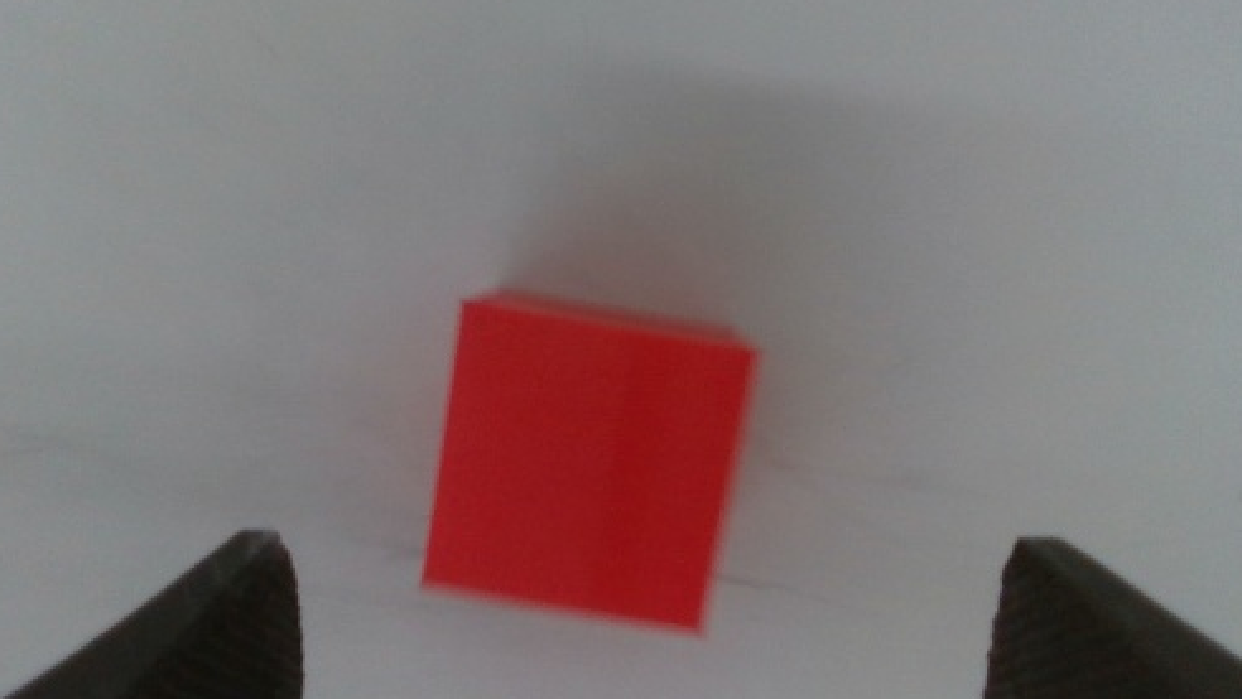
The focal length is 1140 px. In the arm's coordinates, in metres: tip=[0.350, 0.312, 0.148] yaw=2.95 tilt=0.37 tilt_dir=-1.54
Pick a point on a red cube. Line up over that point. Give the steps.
Red cube: pixel (597, 399)
Going straight down, the gripper lands at: (658, 520)
Offset right in the image ≈ -0.010 m
Offset up in the image ≈ 0.018 m
Image right, in the arm's axes = (cos(yaw), sin(yaw)) = (cos(2.95), sin(2.95)) = (-0.982, 0.190)
Image up, in the arm's axes = (-sin(yaw), cos(yaw)) = (-0.190, -0.982)
Move = offset right × image right + offset up × image up = -0.010 × (-0.982, 0.190) + 0.018 × (-0.190, -0.982) = (0.006, -0.020) m
Target = tip + move = (0.350, 0.312) + (0.006, -0.020) = (0.356, 0.292) m
Distance to move = √(0.006² + (-0.020)²) = 0.021 m
Lined up to begin with (within 0.02 m)? 0.021 ≥ 0.02, so no
